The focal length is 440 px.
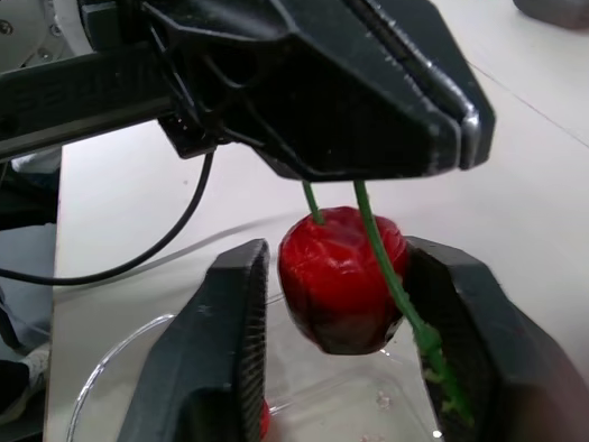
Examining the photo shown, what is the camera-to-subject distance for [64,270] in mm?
311

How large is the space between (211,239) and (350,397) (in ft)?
0.462

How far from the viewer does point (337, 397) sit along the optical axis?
8.74 inches

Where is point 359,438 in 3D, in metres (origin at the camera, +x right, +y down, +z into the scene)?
(0.031, 0.103, 0.208)

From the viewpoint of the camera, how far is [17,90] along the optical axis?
0.384ft

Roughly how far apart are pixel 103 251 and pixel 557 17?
1.496ft

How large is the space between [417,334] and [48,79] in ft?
0.364

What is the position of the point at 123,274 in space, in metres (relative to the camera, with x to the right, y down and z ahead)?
(-0.115, 0.036, 0.298)

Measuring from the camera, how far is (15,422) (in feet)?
3.126

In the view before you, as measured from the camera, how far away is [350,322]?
0.260 ft

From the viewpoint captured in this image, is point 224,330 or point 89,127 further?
point 89,127

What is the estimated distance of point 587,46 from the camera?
1.308 ft

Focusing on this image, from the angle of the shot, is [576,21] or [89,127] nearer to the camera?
[89,127]

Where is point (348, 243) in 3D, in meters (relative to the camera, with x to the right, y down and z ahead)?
(0.010, 0.004, 0.080)

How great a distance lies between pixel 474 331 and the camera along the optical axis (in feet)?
0.206

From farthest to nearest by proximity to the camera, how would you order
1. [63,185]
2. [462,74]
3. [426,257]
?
[63,185]
[426,257]
[462,74]

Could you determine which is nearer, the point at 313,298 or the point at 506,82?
the point at 313,298

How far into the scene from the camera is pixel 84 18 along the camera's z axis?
0.117 m

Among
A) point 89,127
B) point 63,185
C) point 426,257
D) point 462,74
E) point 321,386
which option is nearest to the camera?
point 462,74

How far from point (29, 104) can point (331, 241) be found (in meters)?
0.094

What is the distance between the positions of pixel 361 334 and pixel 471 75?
0.048 m

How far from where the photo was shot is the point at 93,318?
0.280 metres
